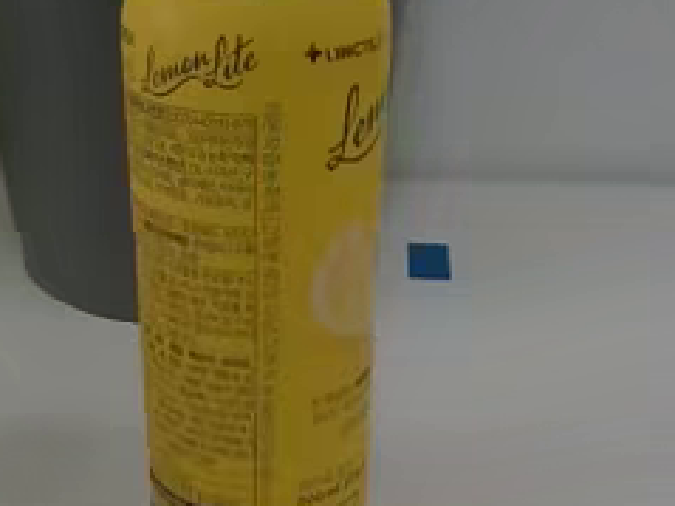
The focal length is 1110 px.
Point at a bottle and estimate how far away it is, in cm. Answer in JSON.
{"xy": [258, 57], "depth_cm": 23.4}
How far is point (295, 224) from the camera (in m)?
0.254
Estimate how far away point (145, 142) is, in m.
0.257
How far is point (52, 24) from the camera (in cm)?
38.6
